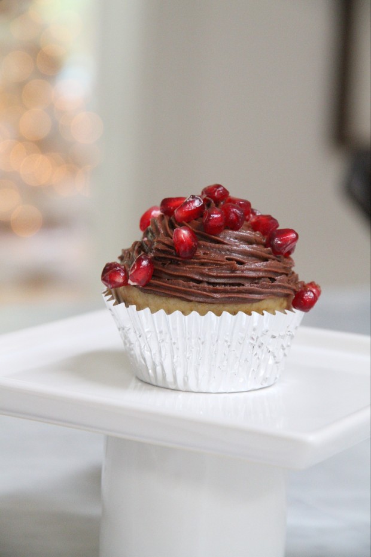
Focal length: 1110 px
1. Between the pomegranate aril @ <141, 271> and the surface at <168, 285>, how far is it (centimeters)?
Around 1.1 centimeters.
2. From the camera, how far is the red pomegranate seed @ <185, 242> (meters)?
Close to 0.372 meters.
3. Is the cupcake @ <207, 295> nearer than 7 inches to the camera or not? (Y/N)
N
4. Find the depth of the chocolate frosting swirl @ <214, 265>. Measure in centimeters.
It's about 37.7 centimeters away.
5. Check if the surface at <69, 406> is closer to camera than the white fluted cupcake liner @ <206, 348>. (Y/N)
Y
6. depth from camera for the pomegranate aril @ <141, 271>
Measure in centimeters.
It's about 37.4 centimeters away.
